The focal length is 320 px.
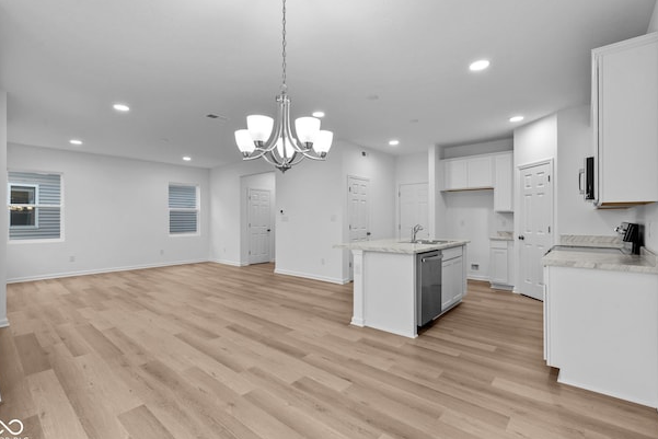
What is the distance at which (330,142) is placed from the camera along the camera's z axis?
2.77 metres

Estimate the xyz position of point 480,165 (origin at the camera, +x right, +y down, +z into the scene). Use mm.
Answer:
(2773, -985, 5929)

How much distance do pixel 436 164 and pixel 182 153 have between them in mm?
5378

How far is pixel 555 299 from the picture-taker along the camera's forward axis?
2.39m

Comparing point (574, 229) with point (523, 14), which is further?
point (574, 229)

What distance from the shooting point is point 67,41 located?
2.55 metres

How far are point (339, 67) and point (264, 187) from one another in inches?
241

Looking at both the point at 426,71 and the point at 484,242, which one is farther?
the point at 484,242

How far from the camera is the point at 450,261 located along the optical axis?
4.08m

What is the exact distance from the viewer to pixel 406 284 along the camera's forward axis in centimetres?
330

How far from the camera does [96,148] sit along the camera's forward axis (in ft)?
20.7

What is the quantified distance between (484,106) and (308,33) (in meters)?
2.76

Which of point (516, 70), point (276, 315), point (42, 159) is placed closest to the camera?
point (516, 70)

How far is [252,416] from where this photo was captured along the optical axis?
1.95m

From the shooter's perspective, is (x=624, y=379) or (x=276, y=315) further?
(x=276, y=315)

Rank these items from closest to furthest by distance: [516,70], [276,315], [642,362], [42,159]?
[642,362] < [516,70] < [276,315] < [42,159]

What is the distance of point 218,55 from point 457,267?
3702 mm

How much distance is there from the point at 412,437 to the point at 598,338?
150 centimetres

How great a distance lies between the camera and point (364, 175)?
6408 millimetres

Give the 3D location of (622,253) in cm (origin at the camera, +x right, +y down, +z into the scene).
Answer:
(254, 29, 282)

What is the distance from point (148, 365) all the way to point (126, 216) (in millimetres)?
5837

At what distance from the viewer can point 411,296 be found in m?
3.26

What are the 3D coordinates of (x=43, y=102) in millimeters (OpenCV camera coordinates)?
(-3538, -1449, 3868)
